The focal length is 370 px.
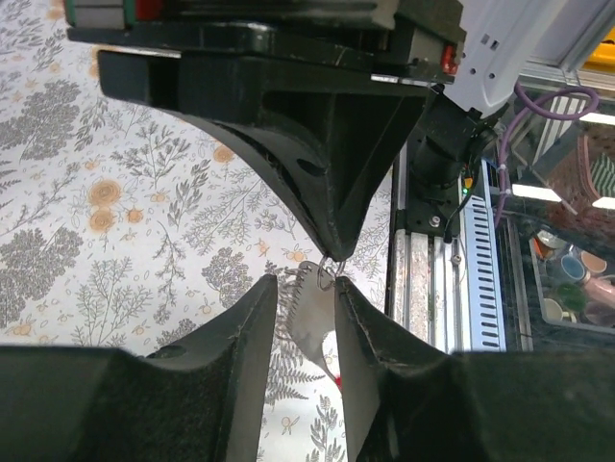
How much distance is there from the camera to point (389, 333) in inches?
3.50

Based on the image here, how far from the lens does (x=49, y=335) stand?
387 millimetres

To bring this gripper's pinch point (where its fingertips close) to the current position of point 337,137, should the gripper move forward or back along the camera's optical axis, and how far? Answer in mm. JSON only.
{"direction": "back", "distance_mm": 23}

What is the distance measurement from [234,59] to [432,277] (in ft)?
1.405

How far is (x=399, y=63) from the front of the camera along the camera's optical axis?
99mm

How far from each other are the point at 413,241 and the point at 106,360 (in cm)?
46.5

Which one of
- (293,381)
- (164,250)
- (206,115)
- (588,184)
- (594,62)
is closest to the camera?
(206,115)

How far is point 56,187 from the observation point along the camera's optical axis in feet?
1.551

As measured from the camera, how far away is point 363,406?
0.070m

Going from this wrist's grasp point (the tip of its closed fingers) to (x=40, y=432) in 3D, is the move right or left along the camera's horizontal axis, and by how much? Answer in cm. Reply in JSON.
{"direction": "left", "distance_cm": 1.8}

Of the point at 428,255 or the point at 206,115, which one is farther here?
the point at 428,255

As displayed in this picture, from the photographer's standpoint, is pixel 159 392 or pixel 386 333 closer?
pixel 159 392

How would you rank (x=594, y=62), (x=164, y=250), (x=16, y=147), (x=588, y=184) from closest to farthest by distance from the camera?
(x=164, y=250) → (x=16, y=147) → (x=588, y=184) → (x=594, y=62)

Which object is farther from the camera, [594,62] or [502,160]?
[594,62]

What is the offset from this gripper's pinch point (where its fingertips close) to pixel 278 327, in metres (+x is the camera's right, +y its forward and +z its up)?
(-0.031, 0.260, -0.082)

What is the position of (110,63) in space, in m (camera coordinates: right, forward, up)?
(-0.044, 0.082, 0.039)

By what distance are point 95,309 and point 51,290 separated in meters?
0.057

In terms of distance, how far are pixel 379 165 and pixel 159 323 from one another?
33.7cm

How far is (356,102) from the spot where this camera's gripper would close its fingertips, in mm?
71

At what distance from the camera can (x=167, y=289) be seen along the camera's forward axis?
421mm

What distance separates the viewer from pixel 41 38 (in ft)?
1.984

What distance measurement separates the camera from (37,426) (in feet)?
0.100

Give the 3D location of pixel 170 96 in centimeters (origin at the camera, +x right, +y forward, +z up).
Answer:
(-3.1, 8.4, 3.1)

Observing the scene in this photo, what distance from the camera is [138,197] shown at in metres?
0.475

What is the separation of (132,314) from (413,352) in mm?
397

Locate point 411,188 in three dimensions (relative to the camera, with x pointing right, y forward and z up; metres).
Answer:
(0.137, 0.503, 0.064)

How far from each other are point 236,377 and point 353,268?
1.266ft
